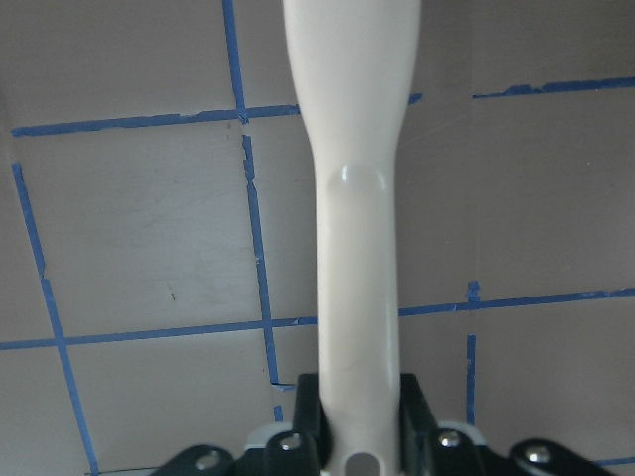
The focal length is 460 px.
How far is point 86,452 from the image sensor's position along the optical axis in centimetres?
57.8

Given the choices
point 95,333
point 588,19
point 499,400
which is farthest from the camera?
point 499,400

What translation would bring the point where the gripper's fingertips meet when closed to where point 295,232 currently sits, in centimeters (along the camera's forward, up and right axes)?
(34.6, 6.5, -4.0)

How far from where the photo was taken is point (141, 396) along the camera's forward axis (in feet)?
1.829

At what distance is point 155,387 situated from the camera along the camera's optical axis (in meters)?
0.554

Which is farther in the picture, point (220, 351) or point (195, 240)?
point (220, 351)

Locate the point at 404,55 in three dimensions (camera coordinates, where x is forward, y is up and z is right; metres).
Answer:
(0.125, 0.050, 0.023)

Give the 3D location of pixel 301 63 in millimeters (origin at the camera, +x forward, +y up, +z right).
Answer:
(129, 49, -5)

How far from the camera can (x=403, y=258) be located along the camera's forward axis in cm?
51.8

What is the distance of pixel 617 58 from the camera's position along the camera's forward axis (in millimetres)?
465

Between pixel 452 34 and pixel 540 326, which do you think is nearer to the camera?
pixel 452 34

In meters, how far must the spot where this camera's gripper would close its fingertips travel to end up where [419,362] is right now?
0.421

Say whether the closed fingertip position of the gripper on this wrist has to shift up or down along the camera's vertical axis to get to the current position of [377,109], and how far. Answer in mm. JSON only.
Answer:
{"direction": "up", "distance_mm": 93}

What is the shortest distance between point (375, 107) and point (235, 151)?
372 mm

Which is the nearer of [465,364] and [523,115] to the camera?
[523,115]

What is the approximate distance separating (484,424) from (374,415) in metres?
0.531

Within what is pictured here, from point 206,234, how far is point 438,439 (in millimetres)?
423

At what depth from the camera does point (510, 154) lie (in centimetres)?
48.9

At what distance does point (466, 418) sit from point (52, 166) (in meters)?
0.565

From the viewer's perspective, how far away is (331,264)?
0.133 meters

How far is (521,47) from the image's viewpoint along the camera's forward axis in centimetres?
46.0

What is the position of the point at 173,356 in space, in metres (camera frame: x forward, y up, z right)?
(0.544, -0.138, -0.174)

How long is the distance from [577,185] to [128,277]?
1.657ft

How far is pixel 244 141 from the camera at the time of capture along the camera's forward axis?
18.78 inches

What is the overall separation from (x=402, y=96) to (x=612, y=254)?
50.6 centimetres

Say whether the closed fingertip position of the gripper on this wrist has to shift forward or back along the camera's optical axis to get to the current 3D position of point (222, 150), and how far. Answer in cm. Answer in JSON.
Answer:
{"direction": "forward", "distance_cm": 31.8}

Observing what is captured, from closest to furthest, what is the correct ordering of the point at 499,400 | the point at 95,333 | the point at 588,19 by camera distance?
the point at 588,19 → the point at 95,333 → the point at 499,400
